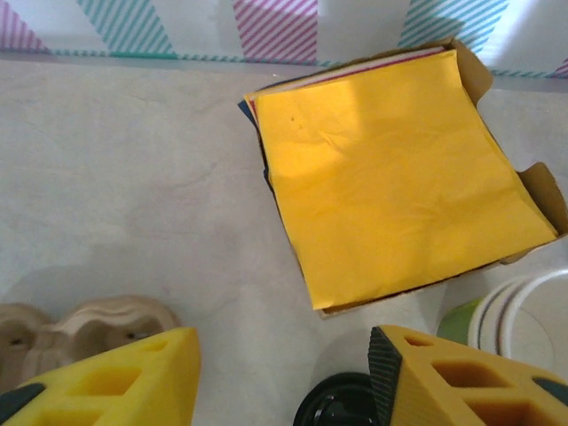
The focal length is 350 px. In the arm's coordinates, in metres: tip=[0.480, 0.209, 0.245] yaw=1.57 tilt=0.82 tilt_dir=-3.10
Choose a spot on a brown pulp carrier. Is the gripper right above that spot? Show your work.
Brown pulp carrier: pixel (81, 329)
Where the gripper would land: (297, 344)
Error right in the image ~ -0.175 m
Error up in the image ~ 0.013 m
Image right, in the arm's axes = (cos(yaw), sin(yaw)) = (cos(1.57), sin(1.57)) = (0.001, 1.000)
Image up, in the arm's axes = (-sin(yaw), cos(yaw)) = (-1.000, 0.001)
Move = error right * image right + error up * image up = -0.175 * (0.001, 1.000) + 0.013 * (-1.000, 0.001) = (-0.013, -0.175) m
Goal = tip + move = (0.480, 0.209) + (-0.013, -0.175) = (0.467, 0.034) m
Length of the move = sqrt((-0.013)**2 + (-0.175)**2) = 0.175 m
Lined up (within 0.02 m)? 0.175 >= 0.02, so no
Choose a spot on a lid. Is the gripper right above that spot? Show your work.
Lid: pixel (342, 404)
Where the gripper would land: (297, 344)
Error right in the image ~ 0.032 m
Error up in the image ~ -0.042 m
Image right, in the arm's axes = (cos(yaw), sin(yaw)) = (cos(1.57), sin(1.57)) = (0.001, 1.000)
Image up, in the arm's axes = (-sin(yaw), cos(yaw)) = (-1.000, 0.001)
Move = error right * image right + error up * image up = 0.032 * (0.001, 1.000) + (-0.042) * (-1.000, 0.001) = (0.042, 0.032) m
Goal = tip + move = (0.480, 0.209) + (0.042, 0.032) = (0.522, 0.241) m
Length of the move = sqrt(0.042**2 + 0.032**2) = 0.053 m
Lined up (within 0.02 m)? 0.053 >= 0.02, so no
